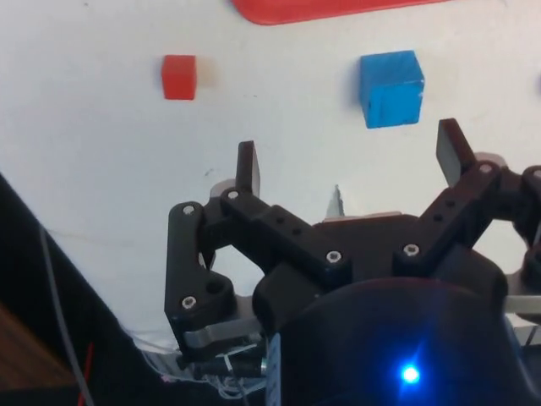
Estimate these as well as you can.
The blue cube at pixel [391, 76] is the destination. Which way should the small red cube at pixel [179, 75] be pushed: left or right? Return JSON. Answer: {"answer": "right"}
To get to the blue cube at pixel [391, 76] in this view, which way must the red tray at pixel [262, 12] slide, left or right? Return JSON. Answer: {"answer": "right"}
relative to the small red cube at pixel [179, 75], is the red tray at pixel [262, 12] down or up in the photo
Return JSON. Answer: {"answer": "up"}
